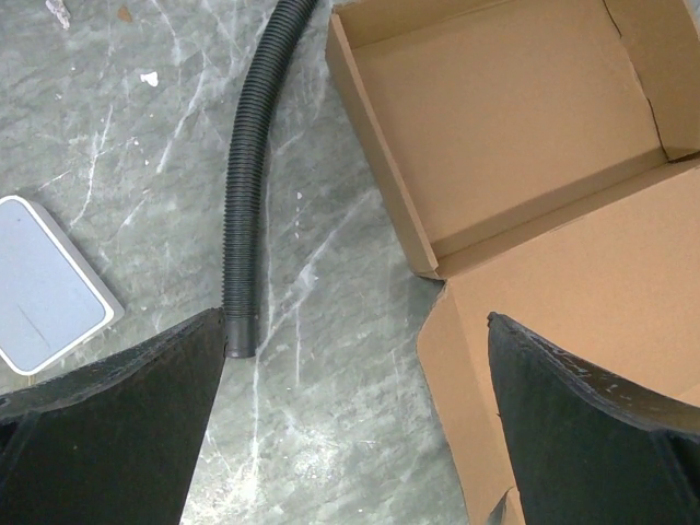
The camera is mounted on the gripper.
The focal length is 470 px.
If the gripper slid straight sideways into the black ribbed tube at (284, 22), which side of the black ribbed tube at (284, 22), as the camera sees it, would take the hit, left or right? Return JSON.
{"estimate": "right"}

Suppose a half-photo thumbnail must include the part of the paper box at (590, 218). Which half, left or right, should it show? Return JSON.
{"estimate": "right"}

